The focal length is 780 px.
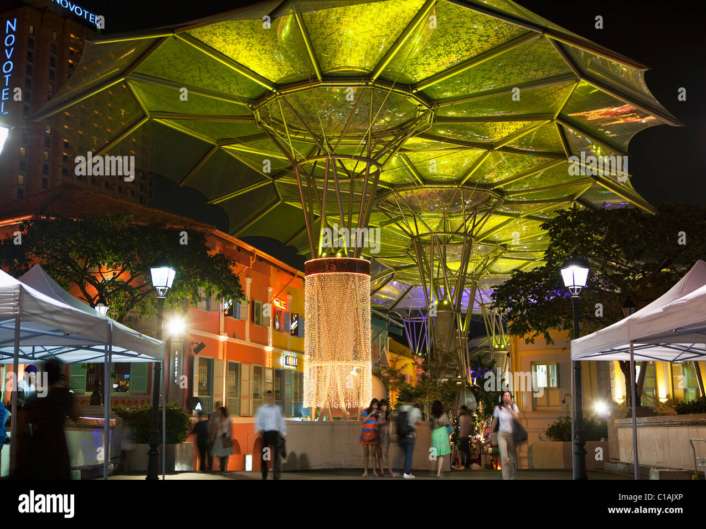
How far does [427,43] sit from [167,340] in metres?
20.1

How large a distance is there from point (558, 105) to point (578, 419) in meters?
14.7

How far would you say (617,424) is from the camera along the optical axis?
2266 centimetres

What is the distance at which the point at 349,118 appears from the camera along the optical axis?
81.2ft

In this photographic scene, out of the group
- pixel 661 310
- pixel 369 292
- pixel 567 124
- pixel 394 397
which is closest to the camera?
pixel 661 310

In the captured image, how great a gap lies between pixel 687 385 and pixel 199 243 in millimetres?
25352

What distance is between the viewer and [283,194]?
1465 inches

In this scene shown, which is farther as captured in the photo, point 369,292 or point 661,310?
point 369,292

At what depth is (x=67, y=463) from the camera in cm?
863

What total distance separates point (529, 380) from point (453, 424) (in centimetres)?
2047

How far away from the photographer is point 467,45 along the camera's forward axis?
2240 centimetres

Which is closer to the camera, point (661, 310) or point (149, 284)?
point (661, 310)

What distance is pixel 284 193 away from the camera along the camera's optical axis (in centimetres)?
3718

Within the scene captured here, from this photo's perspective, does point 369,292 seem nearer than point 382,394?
Yes

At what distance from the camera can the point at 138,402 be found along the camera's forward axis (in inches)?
1380

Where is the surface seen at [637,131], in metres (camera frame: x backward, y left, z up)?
(-27.25, -9.88, 4.61)

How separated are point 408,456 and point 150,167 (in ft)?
63.3

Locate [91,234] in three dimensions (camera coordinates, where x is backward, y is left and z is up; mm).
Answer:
(-25988, 8675, 1001)

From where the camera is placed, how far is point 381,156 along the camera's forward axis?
1118 inches

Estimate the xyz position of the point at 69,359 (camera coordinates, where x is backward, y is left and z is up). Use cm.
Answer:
(-1634, 592, -199)

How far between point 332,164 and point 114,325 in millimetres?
13323

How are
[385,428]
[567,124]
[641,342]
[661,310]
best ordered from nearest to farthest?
1. [661,310]
2. [641,342]
3. [385,428]
4. [567,124]

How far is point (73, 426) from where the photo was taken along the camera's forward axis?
1693cm
